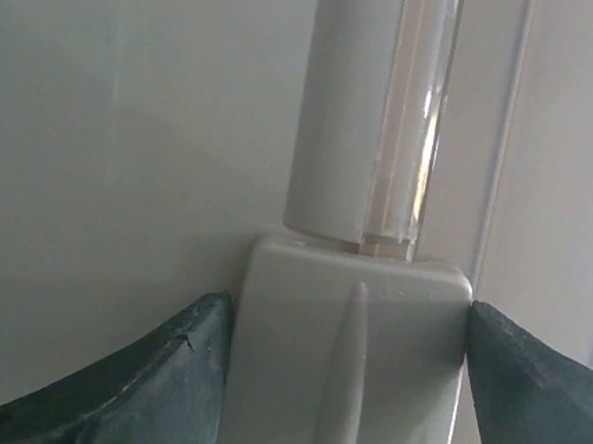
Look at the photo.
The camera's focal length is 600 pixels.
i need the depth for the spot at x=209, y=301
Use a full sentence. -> Along the camera's viewing axis, the spot at x=209, y=301 is 13.9 centimeters out.
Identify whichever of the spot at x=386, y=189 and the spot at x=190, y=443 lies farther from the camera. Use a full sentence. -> Between the spot at x=386, y=189 and the spot at x=190, y=443, the more distant from the lens is the spot at x=386, y=189.
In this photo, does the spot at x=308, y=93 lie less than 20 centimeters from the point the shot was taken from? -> Yes.
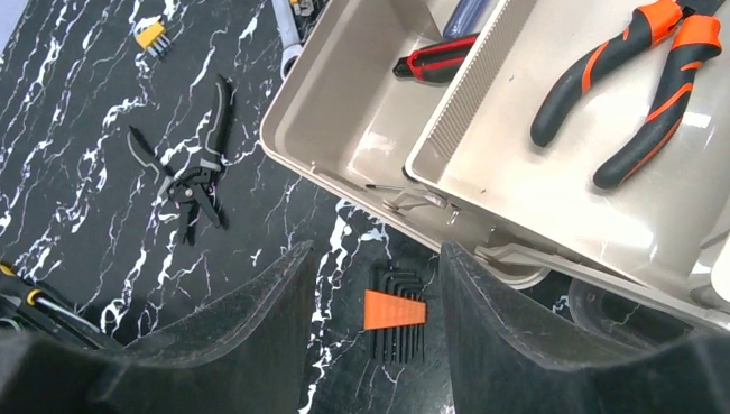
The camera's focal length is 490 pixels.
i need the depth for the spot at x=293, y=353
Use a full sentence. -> Along the camera's viewing axis, the spot at x=293, y=353 is 12.0 centimeters out.
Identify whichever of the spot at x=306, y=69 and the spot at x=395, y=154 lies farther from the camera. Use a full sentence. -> Between the spot at x=306, y=69 and the spot at x=395, y=154, the more distant from the lens is the spot at x=395, y=154.
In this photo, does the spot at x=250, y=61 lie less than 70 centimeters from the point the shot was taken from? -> Yes.
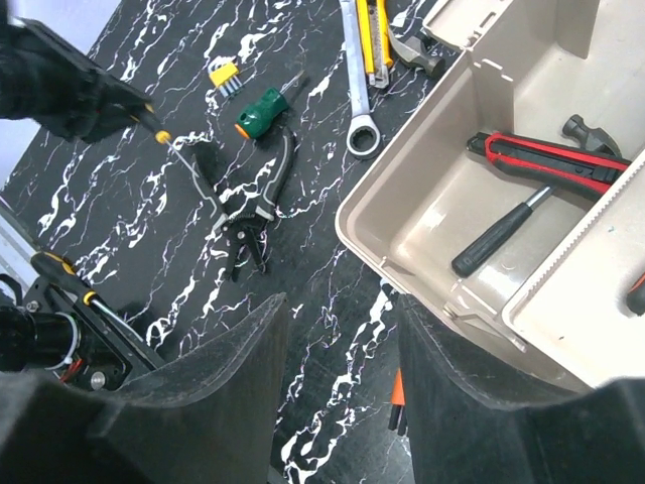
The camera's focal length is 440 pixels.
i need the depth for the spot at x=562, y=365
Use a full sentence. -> Along the camera's viewing axis, the spot at x=562, y=365 is 19.6 centimeters out.
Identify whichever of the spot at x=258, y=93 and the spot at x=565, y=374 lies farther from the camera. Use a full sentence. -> Between the spot at x=258, y=93 and the spot at x=565, y=374, the more distant from the lens is the spot at x=258, y=93.
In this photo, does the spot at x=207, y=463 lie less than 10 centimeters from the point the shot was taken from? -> Yes.
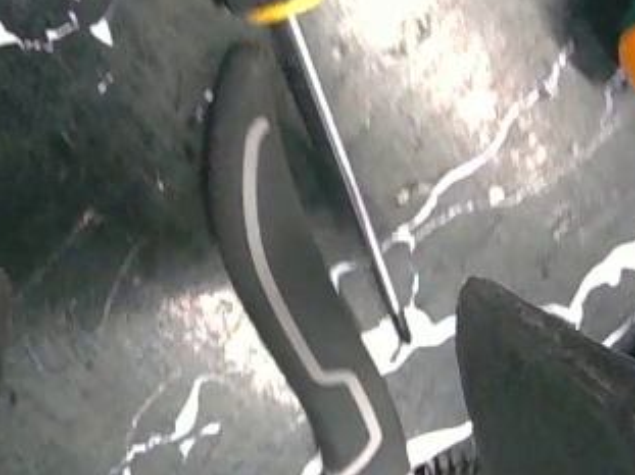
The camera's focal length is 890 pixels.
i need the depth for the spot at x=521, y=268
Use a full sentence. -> Along the camera's viewing axis, the spot at x=521, y=268 is 18.6 centimeters out.
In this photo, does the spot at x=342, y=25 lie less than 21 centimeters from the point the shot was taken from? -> Yes.
